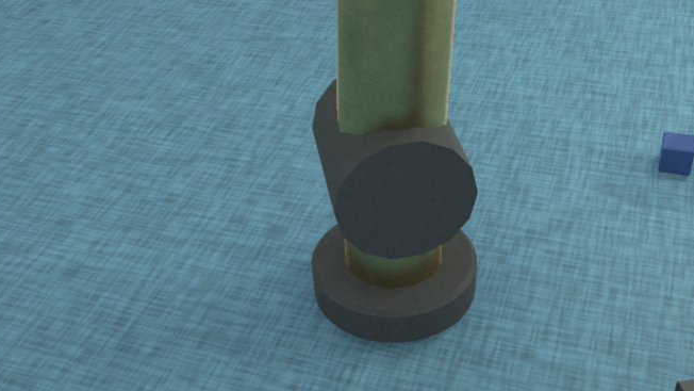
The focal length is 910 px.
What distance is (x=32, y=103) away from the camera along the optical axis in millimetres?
1012

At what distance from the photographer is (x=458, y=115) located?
943 mm

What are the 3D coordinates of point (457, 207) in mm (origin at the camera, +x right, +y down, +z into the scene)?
(77, 8, 632)

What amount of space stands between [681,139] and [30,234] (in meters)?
0.604

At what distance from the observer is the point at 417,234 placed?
0.641 m

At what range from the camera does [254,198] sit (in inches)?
33.46

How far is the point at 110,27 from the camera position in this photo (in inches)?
45.36

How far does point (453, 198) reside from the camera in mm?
627

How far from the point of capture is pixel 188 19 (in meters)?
1.156

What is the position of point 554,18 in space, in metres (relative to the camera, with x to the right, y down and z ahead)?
(0.250, -0.213, 1.101)

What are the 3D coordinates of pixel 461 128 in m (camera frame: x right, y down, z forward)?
(0.116, -0.068, 0.924)

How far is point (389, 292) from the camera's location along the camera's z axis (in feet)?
2.259

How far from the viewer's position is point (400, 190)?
2.018 ft

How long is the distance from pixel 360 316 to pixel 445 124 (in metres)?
0.159

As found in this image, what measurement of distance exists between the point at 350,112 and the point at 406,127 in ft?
0.129
